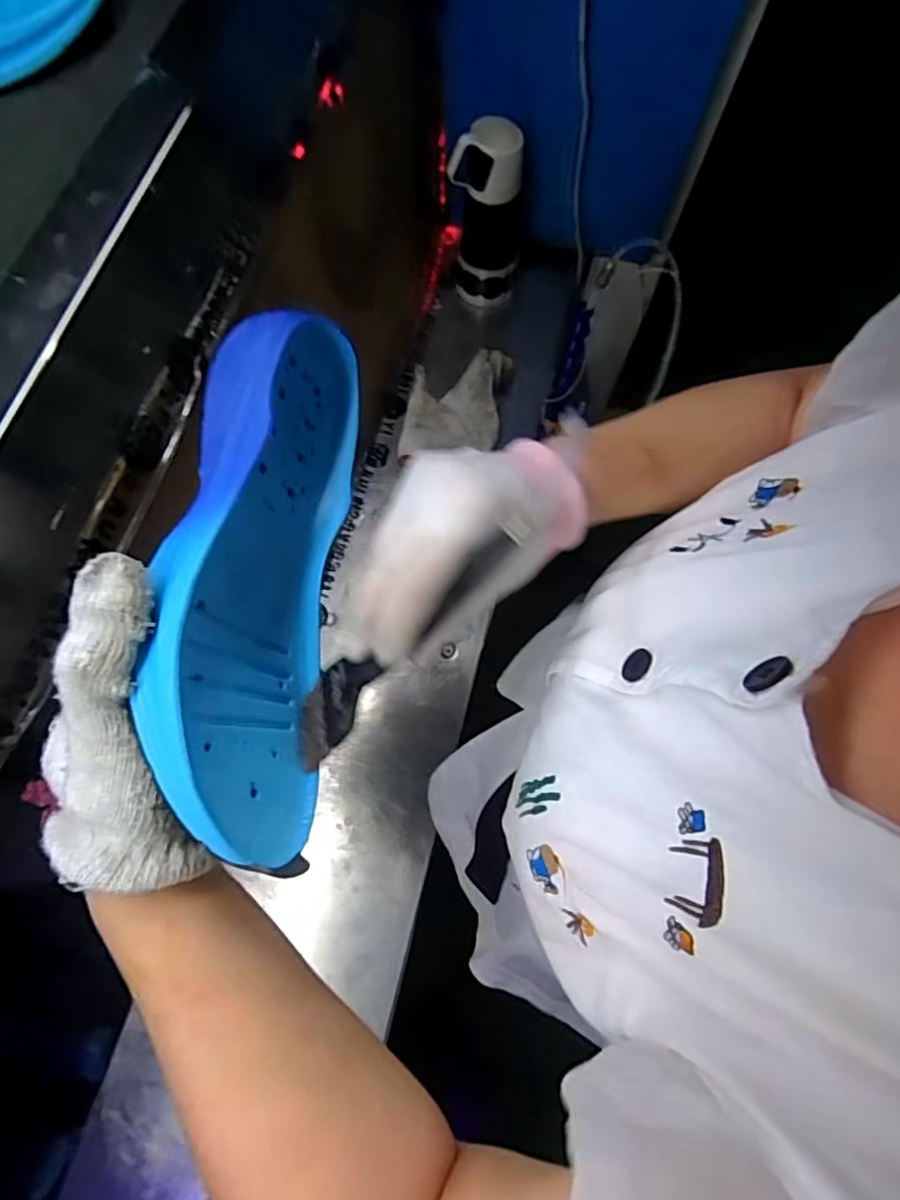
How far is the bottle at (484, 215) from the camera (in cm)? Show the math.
Edges: (489, 115), (477, 308)
Actual size ~ 23.9 cm
Apparent size = sqrt((489 - 477)**2 + (308 - 115)**2) = 193 px
Focal length ~ 590 px
Depth = focal length * actual size / apparent size = 590 * 23.9 / 193 = 73.1 cm
